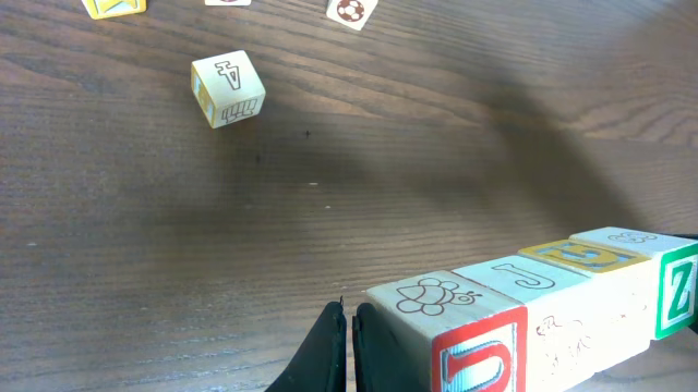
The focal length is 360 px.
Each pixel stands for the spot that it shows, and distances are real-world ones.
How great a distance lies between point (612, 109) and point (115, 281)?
0.491 m

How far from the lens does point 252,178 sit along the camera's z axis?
0.214m

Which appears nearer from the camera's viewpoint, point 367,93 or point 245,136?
point 245,136

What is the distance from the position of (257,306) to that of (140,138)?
11.4 centimetres

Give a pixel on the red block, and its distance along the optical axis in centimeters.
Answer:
[479, 354], 8.0 centimeters

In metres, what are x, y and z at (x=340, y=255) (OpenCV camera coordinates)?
(-0.007, 0.037, 0.224)

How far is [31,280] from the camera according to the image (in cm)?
16.1

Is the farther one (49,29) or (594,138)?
(594,138)

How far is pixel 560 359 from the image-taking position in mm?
94

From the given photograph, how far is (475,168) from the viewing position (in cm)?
28.9

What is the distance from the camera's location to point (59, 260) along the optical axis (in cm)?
16.6

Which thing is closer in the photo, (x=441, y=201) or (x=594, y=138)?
(x=441, y=201)

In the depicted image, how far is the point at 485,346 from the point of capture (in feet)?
0.267

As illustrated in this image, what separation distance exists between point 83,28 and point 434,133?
0.237 m

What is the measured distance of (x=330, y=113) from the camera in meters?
0.248

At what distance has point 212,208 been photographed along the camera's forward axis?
0.200 m

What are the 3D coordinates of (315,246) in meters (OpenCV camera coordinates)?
(-0.022, 0.031, 0.219)

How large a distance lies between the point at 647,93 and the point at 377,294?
1.728 feet
